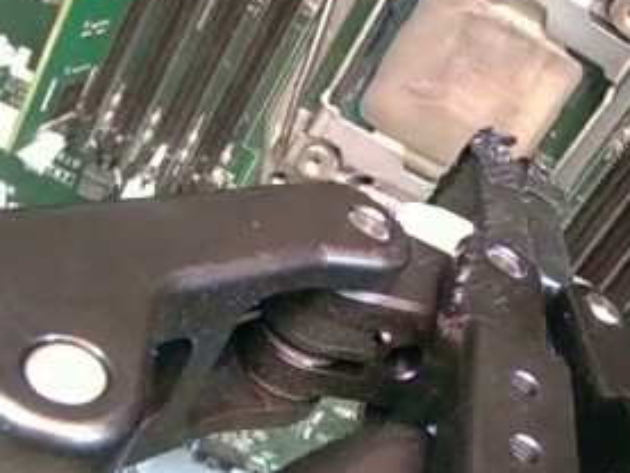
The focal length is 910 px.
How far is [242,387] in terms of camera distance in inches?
4.24

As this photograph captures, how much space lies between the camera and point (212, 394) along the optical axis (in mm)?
105

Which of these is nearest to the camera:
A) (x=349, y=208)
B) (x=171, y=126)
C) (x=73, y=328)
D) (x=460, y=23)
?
(x=73, y=328)

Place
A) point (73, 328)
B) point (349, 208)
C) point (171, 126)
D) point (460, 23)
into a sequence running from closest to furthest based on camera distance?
point (73, 328), point (349, 208), point (460, 23), point (171, 126)

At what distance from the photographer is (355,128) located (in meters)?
0.22

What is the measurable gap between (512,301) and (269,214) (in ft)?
0.10

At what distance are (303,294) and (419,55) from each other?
0.380 ft

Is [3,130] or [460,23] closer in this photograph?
[460,23]

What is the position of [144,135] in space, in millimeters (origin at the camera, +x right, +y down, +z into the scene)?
(-41, -25, 227)

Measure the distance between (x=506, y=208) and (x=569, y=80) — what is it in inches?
3.20

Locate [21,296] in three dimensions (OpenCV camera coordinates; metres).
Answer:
(-0.023, 0.005, 0.076)

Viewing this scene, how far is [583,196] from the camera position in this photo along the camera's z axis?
9.05 inches

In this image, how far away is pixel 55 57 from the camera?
19.2 centimetres

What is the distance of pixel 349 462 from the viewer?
79mm

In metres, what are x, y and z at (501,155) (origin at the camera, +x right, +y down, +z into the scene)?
(0.034, -0.015, 0.161)

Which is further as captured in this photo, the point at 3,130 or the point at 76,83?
the point at 3,130

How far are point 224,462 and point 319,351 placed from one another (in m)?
0.19

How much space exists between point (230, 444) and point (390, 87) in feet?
0.41

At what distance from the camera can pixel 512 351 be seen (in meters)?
0.09

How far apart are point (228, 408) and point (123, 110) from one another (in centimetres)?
13.5

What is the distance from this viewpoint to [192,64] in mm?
220

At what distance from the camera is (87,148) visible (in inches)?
8.92

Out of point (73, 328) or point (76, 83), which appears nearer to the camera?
point (73, 328)
